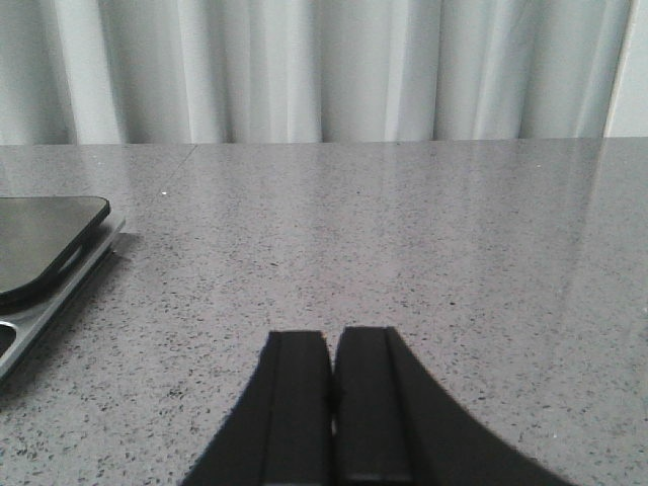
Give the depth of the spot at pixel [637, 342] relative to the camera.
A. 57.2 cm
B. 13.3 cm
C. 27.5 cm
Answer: C.
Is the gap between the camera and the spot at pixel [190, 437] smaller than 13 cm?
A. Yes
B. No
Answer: B.
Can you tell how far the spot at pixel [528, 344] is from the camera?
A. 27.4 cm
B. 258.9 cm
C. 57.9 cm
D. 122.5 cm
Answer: A.
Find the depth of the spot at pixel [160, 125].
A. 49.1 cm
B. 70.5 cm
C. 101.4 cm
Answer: B.
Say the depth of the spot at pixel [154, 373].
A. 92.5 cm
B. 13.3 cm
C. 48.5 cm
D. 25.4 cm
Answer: D.
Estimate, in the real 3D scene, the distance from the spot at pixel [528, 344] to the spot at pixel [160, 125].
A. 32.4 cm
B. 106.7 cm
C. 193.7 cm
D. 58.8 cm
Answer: D.
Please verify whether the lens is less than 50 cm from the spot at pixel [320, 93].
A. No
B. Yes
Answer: A.
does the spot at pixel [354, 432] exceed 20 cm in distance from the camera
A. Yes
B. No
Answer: B.
